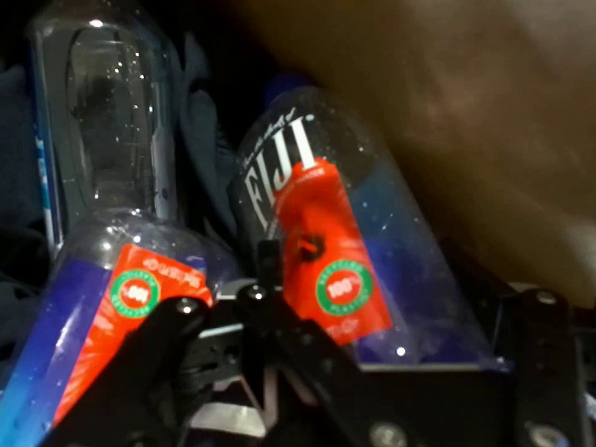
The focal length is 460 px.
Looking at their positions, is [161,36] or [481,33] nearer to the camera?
[481,33]

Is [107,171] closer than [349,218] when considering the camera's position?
No

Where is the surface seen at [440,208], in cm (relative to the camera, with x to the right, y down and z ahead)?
(6.8, -0.7, 22.3)

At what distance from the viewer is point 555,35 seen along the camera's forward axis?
0.434 feet

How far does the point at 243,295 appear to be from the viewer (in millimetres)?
122

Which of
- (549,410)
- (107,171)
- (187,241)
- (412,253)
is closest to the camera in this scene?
(549,410)

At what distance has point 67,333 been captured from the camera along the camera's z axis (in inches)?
5.75

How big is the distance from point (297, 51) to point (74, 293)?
0.16m

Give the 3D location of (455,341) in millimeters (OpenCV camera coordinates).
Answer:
(45, 34, 132)

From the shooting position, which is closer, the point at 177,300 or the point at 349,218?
the point at 177,300

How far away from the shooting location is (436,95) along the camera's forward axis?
18.1 cm

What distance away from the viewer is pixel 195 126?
214 mm

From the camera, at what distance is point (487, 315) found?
0.13m

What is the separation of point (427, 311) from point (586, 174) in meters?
0.07

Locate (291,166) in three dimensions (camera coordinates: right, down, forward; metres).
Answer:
(-0.003, -0.021, 0.171)

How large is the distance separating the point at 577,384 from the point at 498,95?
0.10 metres

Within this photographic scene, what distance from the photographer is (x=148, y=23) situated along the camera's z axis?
0.702 feet

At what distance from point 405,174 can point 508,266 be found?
0.06 m

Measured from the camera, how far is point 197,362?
0.368 ft

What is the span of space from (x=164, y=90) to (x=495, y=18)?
14.3 cm

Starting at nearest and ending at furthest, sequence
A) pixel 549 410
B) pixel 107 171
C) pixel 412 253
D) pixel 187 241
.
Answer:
pixel 549 410 → pixel 412 253 → pixel 187 241 → pixel 107 171

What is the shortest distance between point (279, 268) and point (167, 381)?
2.28 inches

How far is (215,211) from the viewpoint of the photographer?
216 mm
